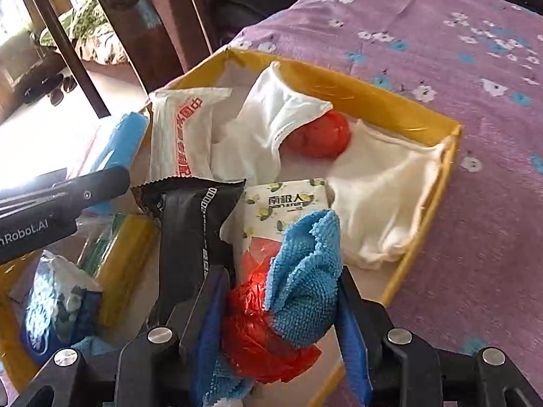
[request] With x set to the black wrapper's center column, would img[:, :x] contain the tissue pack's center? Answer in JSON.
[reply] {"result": "no"}
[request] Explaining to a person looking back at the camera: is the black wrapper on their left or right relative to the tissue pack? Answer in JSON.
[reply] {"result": "right"}
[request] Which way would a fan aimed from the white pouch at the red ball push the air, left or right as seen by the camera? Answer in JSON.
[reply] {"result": "right"}
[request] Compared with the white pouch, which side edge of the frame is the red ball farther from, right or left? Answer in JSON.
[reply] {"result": "left"}
